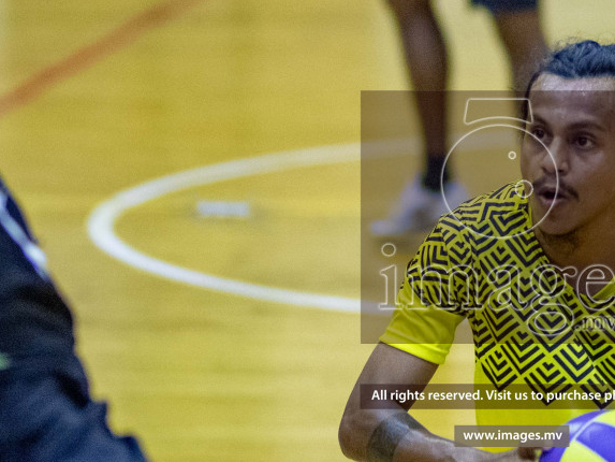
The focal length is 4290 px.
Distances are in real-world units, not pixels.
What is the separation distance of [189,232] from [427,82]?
116 centimetres

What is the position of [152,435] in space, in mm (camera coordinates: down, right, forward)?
(563, -425, 11825)

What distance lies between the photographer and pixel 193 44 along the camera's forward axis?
2280 centimetres

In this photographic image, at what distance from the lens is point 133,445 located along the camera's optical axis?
5.54 meters

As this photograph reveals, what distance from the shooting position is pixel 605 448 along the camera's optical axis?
21.4 ft

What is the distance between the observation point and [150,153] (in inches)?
718

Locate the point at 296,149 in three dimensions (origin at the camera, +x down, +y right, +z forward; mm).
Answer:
(-346, -46, 18354)

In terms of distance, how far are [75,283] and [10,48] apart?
798 cm

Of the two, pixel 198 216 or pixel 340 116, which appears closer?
pixel 198 216

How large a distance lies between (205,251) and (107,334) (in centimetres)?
194

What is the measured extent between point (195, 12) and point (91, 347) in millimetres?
11382

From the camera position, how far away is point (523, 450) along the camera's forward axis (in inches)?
250

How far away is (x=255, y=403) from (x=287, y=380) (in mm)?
393

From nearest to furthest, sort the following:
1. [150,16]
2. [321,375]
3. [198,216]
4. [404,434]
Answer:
[404,434] < [321,375] < [198,216] < [150,16]

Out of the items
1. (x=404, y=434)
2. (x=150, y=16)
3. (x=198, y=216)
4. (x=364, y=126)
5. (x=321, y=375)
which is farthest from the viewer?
(x=150, y=16)

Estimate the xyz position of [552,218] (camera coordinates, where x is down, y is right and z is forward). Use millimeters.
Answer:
(-20, 386, 6763)

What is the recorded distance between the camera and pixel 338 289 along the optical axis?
572 inches

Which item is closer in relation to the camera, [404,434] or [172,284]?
[404,434]

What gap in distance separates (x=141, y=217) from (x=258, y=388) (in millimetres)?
3723

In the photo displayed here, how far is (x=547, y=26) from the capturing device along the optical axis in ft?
74.2

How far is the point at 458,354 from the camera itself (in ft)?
43.7

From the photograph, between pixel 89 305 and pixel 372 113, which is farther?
pixel 372 113

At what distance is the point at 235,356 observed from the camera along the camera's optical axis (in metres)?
13.1
